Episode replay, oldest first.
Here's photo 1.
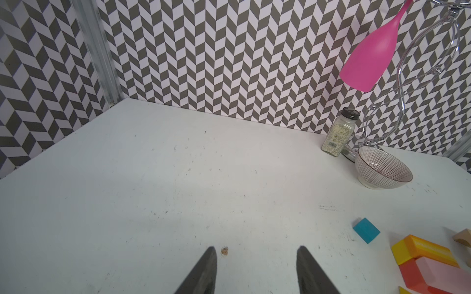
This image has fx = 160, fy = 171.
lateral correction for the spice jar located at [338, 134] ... 22.2 cm to the right
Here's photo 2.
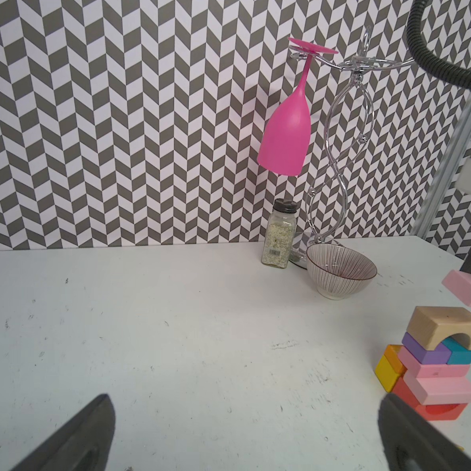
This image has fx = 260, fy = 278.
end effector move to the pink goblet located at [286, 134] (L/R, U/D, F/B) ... 7.9 cm to the right, then 5.9 cm up, then 40.5 cm forward
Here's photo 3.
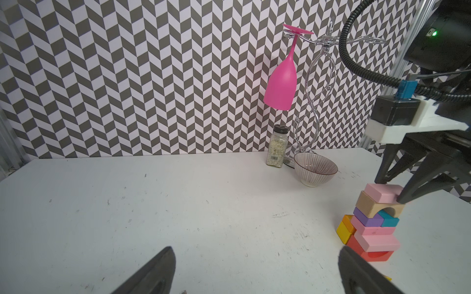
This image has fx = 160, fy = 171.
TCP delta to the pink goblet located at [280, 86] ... 7.5 cm to the right, then 5.8 cm up, then 40.7 cm forward
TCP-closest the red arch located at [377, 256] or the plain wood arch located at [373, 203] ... the plain wood arch
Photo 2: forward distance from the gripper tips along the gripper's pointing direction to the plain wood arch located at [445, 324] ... 13.4 cm
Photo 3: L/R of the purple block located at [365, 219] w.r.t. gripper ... right
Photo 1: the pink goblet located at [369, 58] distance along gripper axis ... 33.5 cm
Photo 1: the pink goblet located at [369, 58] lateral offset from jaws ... 24.5 cm to the right
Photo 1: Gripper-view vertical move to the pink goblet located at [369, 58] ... up
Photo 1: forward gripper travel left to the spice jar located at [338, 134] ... 34.8 cm
